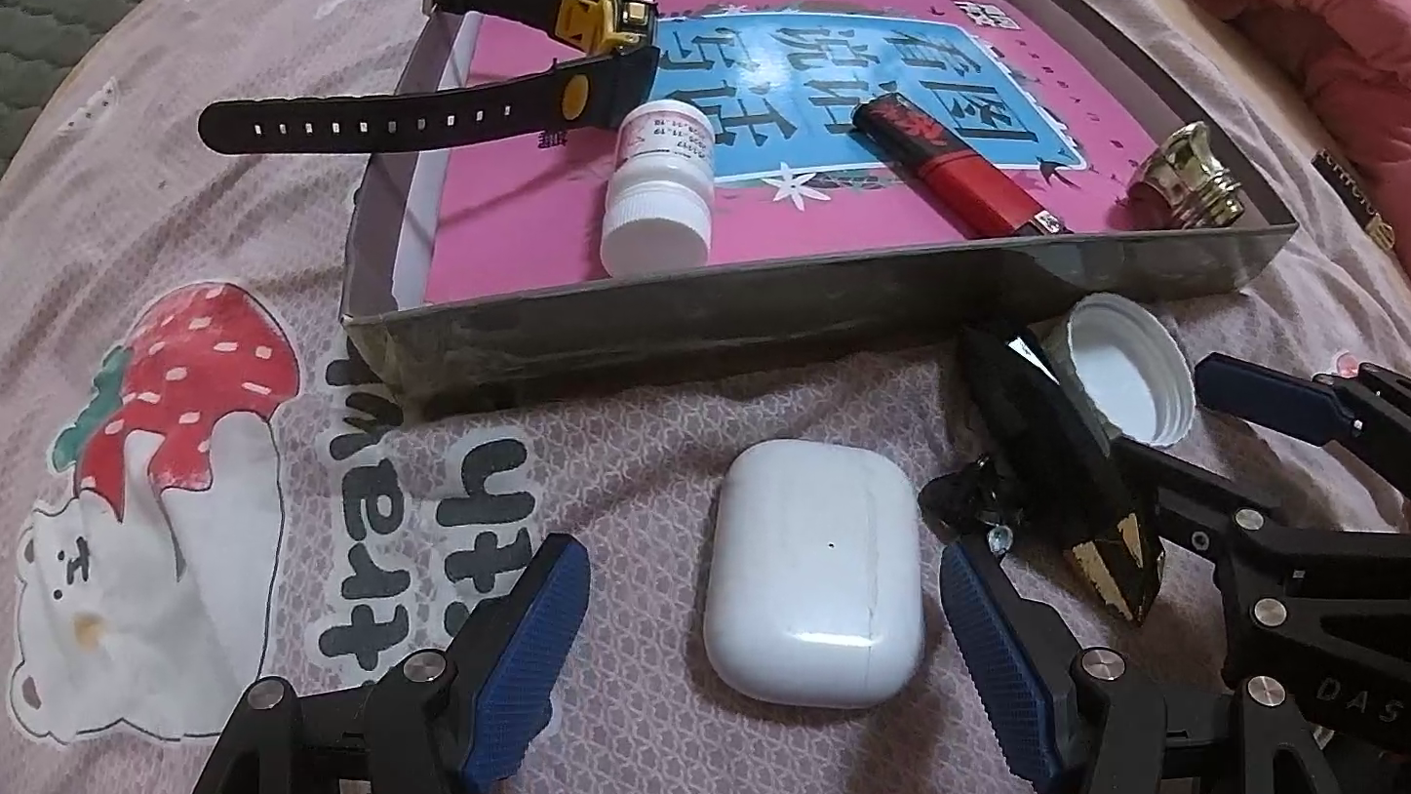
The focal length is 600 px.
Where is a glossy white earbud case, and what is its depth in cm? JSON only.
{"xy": [815, 584], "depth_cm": 10.9}
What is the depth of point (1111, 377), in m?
0.15
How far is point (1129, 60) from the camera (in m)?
0.22
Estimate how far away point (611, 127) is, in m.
0.16
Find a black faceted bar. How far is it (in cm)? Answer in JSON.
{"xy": [1064, 467], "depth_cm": 12.6}
